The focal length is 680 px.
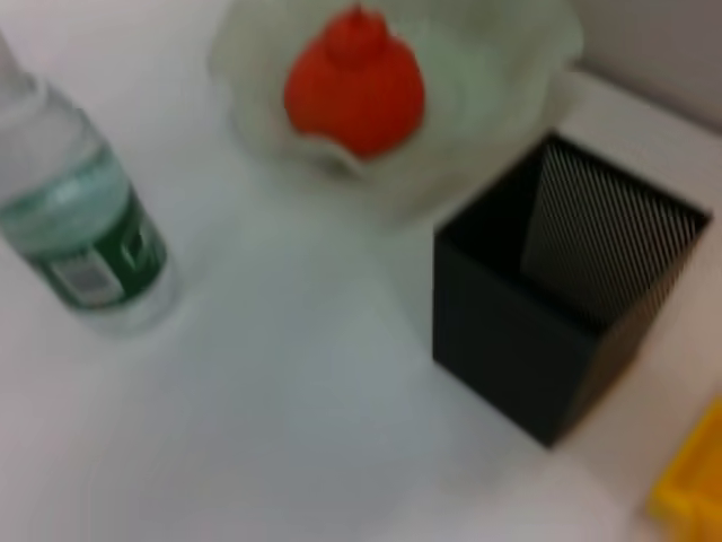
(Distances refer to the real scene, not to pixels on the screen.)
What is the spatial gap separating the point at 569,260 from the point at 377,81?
0.484 feet

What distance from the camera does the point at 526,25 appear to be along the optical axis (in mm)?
420

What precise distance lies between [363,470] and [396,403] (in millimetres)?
35

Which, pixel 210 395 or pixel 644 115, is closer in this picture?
pixel 210 395

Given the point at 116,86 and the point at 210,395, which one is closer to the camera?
the point at 210,395

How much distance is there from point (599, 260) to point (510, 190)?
56mm

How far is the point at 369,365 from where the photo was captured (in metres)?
0.34

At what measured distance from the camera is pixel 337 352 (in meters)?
0.35

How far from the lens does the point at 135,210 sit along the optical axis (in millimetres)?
322

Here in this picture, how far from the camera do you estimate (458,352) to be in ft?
1.01

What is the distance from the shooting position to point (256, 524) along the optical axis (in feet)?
0.99

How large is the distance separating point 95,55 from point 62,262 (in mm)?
254

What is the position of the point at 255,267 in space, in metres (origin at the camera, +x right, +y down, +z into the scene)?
(-0.063, -0.003, 0.380)

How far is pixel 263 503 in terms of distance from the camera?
308 mm

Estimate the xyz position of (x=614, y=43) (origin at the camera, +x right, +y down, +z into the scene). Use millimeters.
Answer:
(155, -145, 436)

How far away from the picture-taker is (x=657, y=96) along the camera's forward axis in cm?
43.5

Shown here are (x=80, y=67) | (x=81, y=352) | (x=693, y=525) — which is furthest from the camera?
(x=80, y=67)

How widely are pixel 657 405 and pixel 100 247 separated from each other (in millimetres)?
264

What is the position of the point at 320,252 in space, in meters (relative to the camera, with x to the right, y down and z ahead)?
(-0.027, -0.011, 0.382)

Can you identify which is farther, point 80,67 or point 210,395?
point 80,67

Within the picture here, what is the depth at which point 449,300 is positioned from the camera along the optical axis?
0.28 metres

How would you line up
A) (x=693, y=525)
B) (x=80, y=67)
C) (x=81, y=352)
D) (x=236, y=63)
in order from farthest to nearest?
(x=80, y=67), (x=236, y=63), (x=81, y=352), (x=693, y=525)

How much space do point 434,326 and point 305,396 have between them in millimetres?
75
